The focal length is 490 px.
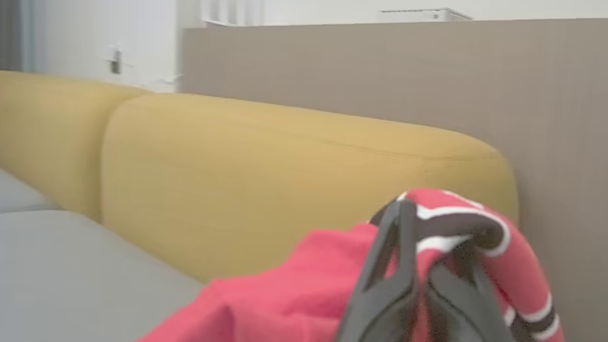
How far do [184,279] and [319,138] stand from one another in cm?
37.9

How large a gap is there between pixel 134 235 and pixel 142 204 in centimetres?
9.3

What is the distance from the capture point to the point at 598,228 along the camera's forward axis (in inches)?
28.74

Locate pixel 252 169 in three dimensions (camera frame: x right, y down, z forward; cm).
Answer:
(-8.9, -0.3, 93.4)

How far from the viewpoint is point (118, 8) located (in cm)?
210.9

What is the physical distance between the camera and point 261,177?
90.7 centimetres

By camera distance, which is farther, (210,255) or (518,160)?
(210,255)

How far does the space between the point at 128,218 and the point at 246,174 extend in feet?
1.789

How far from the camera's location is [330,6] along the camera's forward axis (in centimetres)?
158.9

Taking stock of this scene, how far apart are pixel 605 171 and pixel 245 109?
0.730 meters

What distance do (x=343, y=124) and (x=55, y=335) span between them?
20.53 inches

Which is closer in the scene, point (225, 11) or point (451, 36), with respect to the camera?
point (451, 36)

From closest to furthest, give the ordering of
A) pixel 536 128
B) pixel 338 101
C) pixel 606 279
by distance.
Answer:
pixel 606 279 < pixel 536 128 < pixel 338 101

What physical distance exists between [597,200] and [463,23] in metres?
0.423

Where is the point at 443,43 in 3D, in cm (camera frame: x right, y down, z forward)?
(27.9, -26.0, 95.0)

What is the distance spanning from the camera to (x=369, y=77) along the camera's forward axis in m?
1.119

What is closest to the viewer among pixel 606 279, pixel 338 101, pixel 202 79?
pixel 606 279

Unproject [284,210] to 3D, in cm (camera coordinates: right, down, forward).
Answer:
(-3.0, 6.8, 85.2)

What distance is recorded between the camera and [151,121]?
4.230ft

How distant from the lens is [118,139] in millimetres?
1408

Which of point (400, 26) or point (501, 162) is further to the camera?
point (400, 26)

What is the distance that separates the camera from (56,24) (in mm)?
2697

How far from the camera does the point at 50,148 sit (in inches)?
68.51
